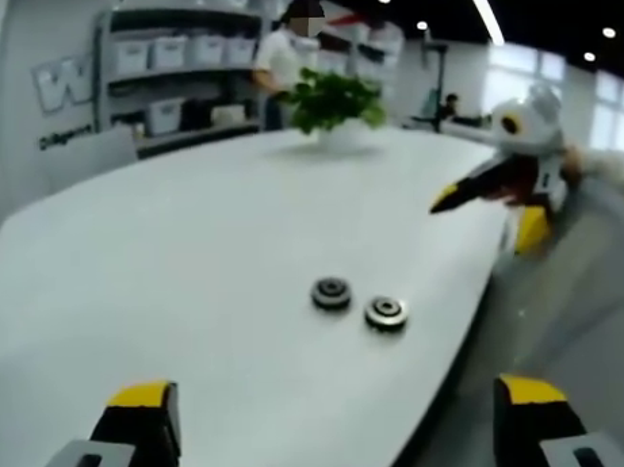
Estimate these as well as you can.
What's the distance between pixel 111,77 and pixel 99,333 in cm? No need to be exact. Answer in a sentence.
That's roughly 204 cm.

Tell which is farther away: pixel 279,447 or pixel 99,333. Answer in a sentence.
I think pixel 99,333.

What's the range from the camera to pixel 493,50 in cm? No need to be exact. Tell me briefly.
349 cm, roughly.

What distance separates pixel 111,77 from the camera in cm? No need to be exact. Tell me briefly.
Somewhere near 142 cm.

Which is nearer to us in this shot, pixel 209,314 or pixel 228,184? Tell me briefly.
Pixel 209,314, I think.

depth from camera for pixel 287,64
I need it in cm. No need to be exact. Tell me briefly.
Around 170 cm.

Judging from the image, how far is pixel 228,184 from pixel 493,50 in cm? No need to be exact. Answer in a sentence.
It's about 531 cm.

